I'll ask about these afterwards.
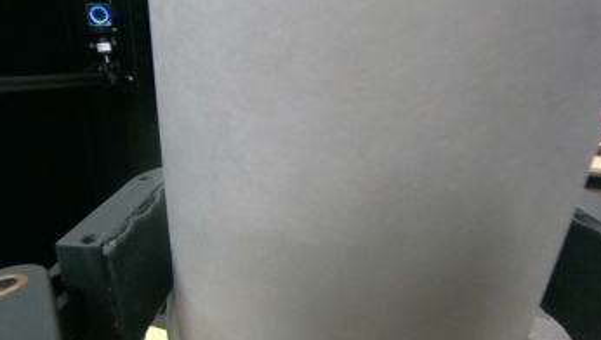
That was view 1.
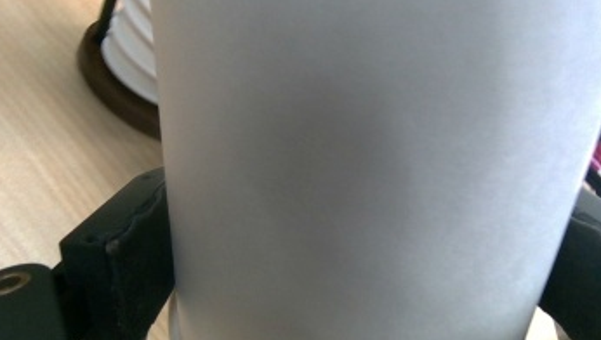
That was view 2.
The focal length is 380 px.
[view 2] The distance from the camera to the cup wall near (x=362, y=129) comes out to 4.5 cm.
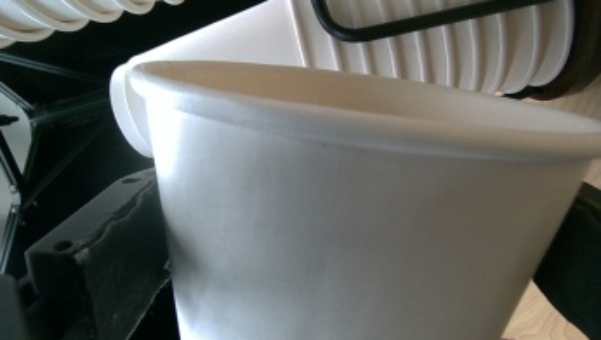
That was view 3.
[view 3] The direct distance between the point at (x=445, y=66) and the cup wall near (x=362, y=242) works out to 15.4 cm.
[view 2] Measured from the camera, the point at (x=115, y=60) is 21.3 cm away.
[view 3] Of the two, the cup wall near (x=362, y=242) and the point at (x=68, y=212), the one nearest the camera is the cup wall near (x=362, y=242).
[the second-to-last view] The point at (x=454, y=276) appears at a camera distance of 5.5 cm.
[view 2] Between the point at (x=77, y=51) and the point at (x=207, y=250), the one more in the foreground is the point at (x=207, y=250).
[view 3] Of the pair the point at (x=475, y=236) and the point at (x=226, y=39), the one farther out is the point at (x=226, y=39).
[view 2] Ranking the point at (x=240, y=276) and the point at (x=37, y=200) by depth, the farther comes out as the point at (x=37, y=200).
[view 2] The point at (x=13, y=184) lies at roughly 15.7 cm from the camera.
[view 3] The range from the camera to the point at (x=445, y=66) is 17.8 cm.
